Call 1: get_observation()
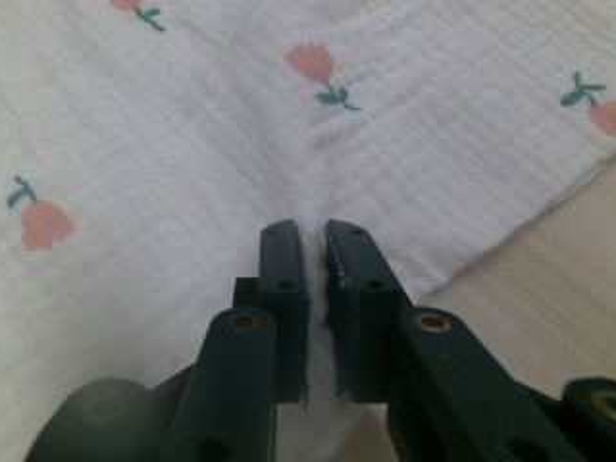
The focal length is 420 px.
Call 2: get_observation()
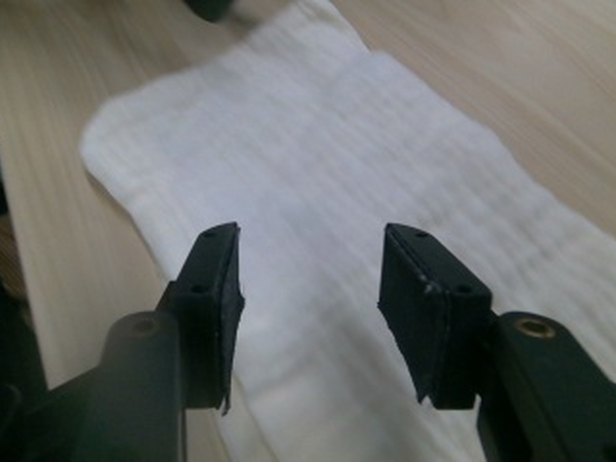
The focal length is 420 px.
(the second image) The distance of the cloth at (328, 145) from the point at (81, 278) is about 11.7 cm.
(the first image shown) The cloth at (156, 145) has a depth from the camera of 13.2 cm.
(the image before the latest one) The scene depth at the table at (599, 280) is 11.7 cm.
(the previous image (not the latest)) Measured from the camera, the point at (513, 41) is 15.8 cm away.
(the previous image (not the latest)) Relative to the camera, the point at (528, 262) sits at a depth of 11.8 cm.
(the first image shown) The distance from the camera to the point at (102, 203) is 11.6 cm.
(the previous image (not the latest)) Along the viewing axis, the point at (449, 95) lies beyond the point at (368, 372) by 6.7 cm.
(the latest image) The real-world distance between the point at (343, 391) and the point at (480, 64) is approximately 16.5 cm.
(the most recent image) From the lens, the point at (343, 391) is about 13.7 cm away.
